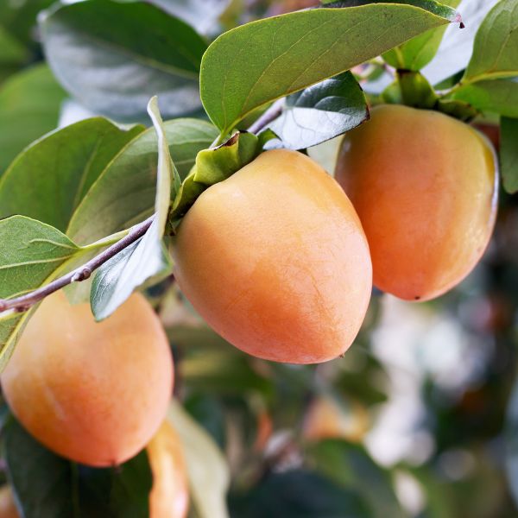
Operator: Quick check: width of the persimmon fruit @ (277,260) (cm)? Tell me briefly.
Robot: About 7.0 centimetres across.
